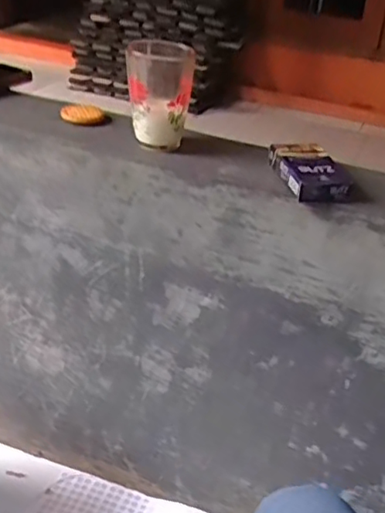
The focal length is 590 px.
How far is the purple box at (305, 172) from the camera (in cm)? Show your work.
Edges: (270, 145), (348, 195)
True span: about 8.9 cm
Apparent span = sqrt((348 - 270)^2 + (195 - 145)^2) = 93 px
Depth = focal length * true span / apparent span = 590 * 8.9 / 93 = 56.5 cm
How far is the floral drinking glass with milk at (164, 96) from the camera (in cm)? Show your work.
Edges: (163, 40), (149, 147)
True span: about 11.1 cm
Apparent span = sqrt((163 - 149)^2 + (147 - 40)^2) = 108 px
Depth = focal length * true span / apparent span = 590 * 11.1 / 108 = 60.6 cm
